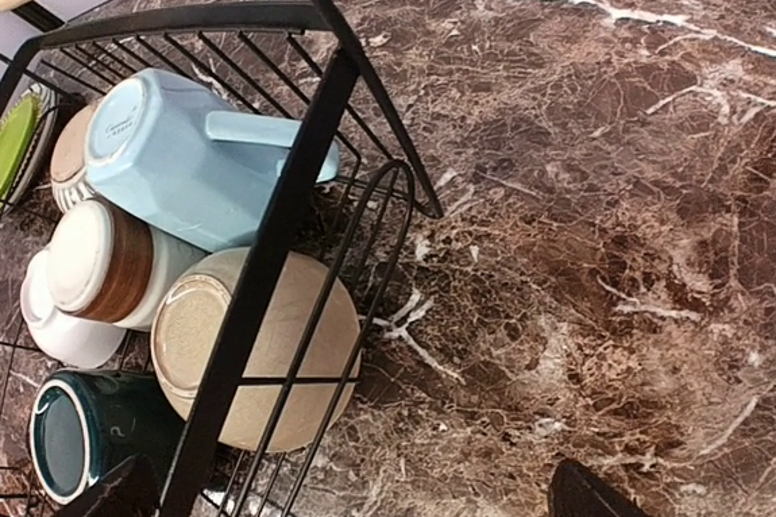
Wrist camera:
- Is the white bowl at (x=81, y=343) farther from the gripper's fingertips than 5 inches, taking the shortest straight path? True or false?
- True
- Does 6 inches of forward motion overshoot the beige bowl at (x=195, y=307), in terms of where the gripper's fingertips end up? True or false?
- True
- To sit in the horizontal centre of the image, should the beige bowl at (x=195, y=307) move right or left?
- Right
